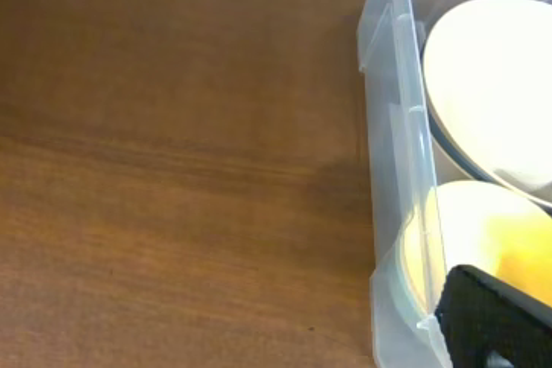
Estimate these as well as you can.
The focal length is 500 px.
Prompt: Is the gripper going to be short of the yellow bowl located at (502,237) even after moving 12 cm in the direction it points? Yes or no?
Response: Yes

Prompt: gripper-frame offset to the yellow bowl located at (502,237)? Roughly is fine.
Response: Right by 20 cm, down by 15 cm, forward by 20 cm

